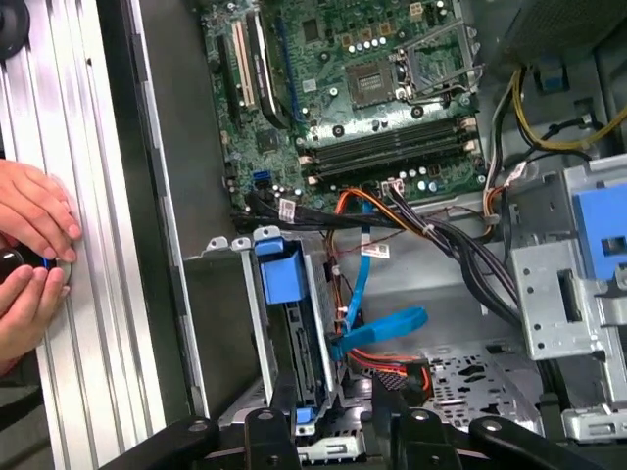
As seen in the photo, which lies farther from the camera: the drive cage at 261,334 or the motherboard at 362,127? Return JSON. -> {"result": "motherboard"}
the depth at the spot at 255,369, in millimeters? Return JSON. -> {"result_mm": 379}
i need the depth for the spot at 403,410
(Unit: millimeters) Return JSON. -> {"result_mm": 117}
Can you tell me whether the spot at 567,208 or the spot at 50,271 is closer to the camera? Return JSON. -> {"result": "spot at 567,208"}
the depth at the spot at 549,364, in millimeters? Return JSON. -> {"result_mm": 226}
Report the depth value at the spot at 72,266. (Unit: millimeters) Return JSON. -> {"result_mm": 463}
